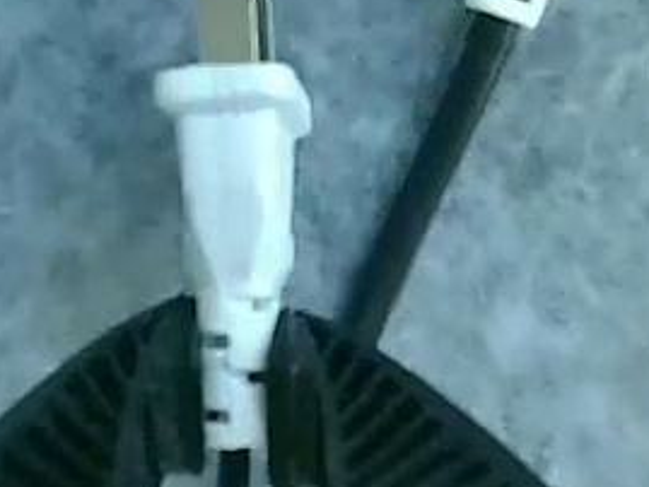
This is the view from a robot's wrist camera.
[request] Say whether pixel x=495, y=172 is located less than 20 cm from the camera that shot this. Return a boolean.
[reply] true
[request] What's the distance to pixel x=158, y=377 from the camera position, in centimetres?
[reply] About 11.2 cm.
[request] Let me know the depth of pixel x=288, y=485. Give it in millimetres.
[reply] Around 120 mm.
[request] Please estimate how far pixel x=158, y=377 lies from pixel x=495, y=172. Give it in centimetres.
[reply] Looks like 5.3 cm.
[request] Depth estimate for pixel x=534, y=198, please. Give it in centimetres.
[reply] Pixel x=534, y=198 sits about 14.1 cm away.
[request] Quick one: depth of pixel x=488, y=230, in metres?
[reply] Looks like 0.141 m.
